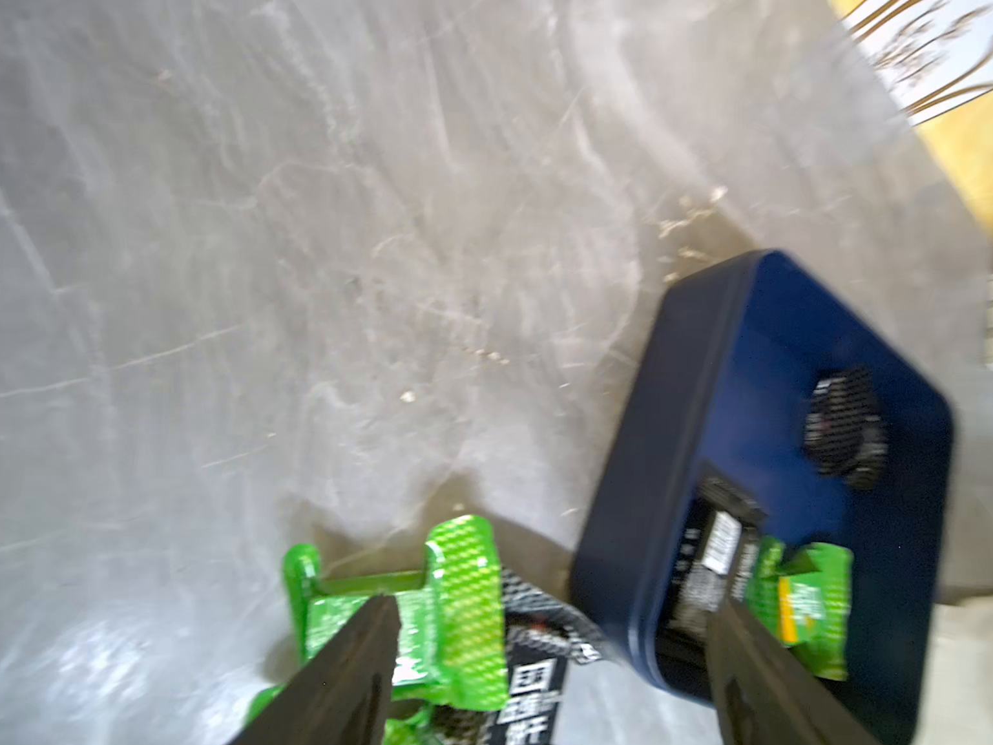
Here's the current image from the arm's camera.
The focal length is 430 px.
How far laterally do the gripper fingers have to travel to be aligned with the green cookie packet at (798, 593)?
[A] right 14.0 cm
[B] left 14.0 cm
A
What's the range from the camera to the green cookie packet at (798, 593)?
[A] 65.4 cm
[B] 23.9 cm
[C] 39.6 cm
B
